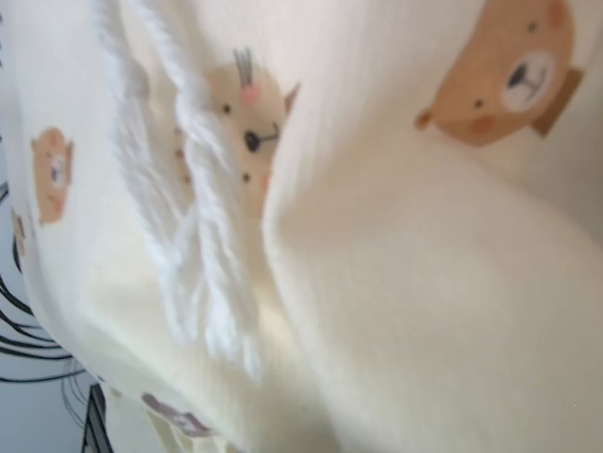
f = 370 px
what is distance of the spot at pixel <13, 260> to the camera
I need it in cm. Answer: 47.1 centimetres.
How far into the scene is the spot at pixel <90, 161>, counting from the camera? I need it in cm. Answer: 11.0 centimetres.
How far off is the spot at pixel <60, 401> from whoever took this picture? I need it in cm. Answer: 53.1 centimetres.
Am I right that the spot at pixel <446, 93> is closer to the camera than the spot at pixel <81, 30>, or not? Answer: Yes.
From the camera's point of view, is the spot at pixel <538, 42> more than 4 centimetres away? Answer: Yes.
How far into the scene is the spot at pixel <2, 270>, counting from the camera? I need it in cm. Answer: 46.8 centimetres.
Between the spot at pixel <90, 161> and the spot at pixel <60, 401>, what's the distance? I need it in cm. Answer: 53.2 centimetres.
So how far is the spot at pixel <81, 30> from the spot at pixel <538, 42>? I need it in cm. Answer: 11.5 centimetres.
